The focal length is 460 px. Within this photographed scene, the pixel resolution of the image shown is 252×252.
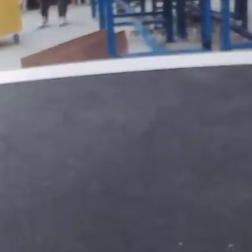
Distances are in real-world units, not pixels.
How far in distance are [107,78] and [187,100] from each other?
20.4cm

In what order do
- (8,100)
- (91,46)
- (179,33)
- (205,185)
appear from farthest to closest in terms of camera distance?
1. (179,33)
2. (91,46)
3. (8,100)
4. (205,185)

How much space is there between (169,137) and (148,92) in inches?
7.96

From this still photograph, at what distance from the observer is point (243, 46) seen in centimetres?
321.0

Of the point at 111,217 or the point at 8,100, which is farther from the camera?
the point at 8,100

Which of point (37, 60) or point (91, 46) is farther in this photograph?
point (91, 46)

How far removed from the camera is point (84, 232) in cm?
45.5

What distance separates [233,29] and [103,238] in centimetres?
363.2

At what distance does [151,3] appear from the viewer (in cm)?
462.8

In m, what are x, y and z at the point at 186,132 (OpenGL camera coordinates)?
(0.087, -0.010, -0.668)

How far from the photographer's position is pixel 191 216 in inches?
18.56

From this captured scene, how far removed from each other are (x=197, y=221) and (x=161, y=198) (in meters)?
0.060

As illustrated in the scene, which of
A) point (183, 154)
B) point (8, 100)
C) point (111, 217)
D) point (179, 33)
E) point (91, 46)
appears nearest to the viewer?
point (111, 217)

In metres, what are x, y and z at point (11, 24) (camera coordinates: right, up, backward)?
(-1.177, 1.040, -4.448)

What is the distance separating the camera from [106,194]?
0.522m

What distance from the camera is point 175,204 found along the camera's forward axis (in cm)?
49.5

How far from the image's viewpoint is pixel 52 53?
281.2 cm

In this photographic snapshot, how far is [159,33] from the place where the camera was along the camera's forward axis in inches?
168.35

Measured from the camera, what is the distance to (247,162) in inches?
22.61

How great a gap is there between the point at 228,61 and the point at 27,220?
68.0cm

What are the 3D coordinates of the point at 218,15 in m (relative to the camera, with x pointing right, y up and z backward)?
(0.844, 1.029, -4.073)

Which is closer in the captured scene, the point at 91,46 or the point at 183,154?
the point at 183,154

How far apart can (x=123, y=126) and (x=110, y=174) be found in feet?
0.484
